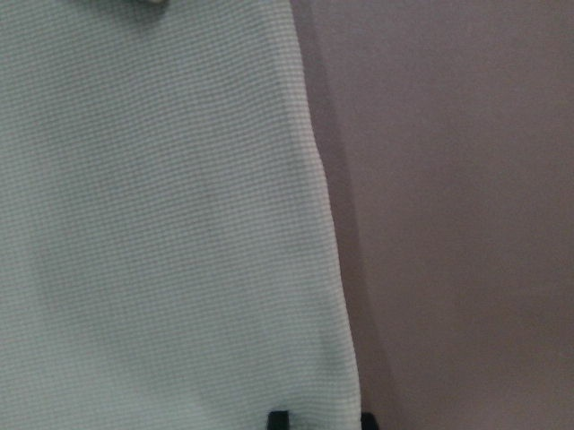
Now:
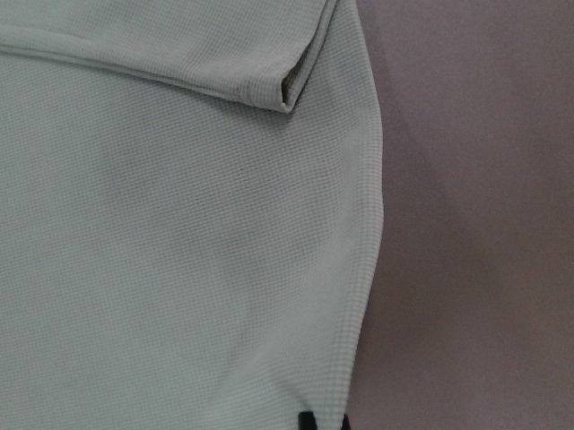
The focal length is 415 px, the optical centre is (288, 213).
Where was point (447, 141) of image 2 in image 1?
[387, 57]
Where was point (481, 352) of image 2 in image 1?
[421, 350]
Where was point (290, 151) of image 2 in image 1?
[162, 63]
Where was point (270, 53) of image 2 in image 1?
out of view
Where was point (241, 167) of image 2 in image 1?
[91, 85]
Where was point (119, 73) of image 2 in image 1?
out of view
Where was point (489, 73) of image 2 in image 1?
out of view
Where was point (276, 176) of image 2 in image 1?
[142, 99]
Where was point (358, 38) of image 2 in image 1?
out of view
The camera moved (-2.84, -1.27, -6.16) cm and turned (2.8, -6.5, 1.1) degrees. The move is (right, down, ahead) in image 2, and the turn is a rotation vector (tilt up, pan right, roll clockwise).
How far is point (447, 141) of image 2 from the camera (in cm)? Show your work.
In image 1: (387, 57)
Lens distortion: small
Corrected for the turn = (387, 57) rotated by (-2.8, 6.5, -1.1) degrees = (433, 73)
Parallax in y = 73 − 141 = -68 px
Pixels from centre = 73 − 213 = -140 px
Depth = (focal length × move down − pixels from centre × move ahead) / parallax = (415 × (-1.27) − (-140) × (-6.16)) / (-68) = (-527.05 − 862.4) / (-68) = -1389.45 / (-68) = 20.4 cm
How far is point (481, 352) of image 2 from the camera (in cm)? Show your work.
In image 1: (421, 350)
Lens distortion: small
Corrected for the turn = (421, 350) rotated by (-2.8, 6.5, -1.1) degrees = (481, 377)
Parallax in y = 377 − 352 = 25 px
Pixels from centre = 377 − 213 = 164 px
Depth = (focal length × move down − pixels from centre × move ahead) / parallax = (415 × (-1.27) − 164 × (-6.16)) / 25 = (-527.05 − (-1010.24)) / 25 = 483.19 / 25 = 19.3 cm
